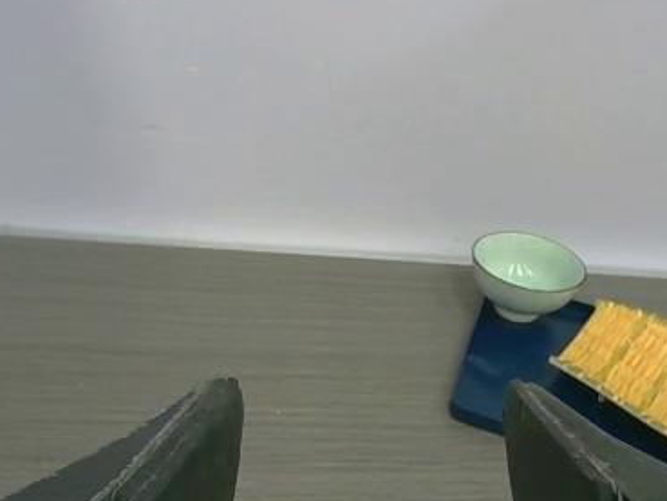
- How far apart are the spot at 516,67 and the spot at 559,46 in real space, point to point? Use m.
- Roughly 0.045m in a straight line.
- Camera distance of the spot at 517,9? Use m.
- The depth is 0.668m.
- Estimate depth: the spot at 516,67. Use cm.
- Roughly 69.6cm.
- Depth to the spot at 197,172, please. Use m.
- Roughly 0.739m.
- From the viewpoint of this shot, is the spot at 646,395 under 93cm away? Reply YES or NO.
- YES
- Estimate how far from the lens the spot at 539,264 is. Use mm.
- 714mm, roughly.
